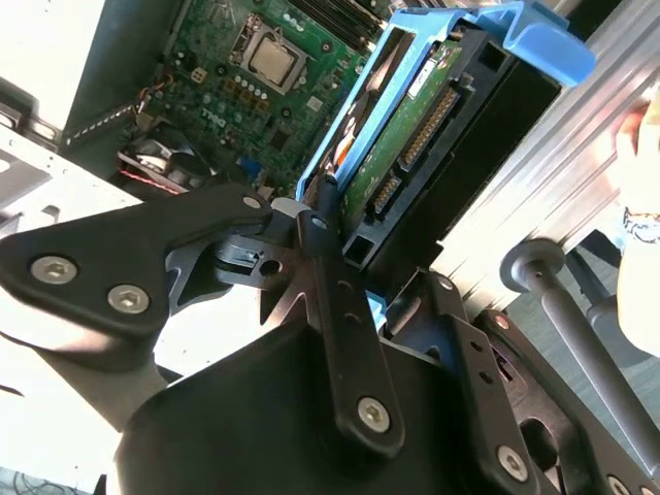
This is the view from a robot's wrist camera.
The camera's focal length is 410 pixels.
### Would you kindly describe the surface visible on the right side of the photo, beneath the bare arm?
It is a silvery metal surface with long parallel grooves.

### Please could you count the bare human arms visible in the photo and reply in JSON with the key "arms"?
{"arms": 1}

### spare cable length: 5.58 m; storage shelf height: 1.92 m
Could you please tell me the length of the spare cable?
The spare cable is 5.58 m long.

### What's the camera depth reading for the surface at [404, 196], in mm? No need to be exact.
roughly 121 mm

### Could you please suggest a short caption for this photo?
Robot gripper holding a computer part

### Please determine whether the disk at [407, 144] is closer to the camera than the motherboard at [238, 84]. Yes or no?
yes

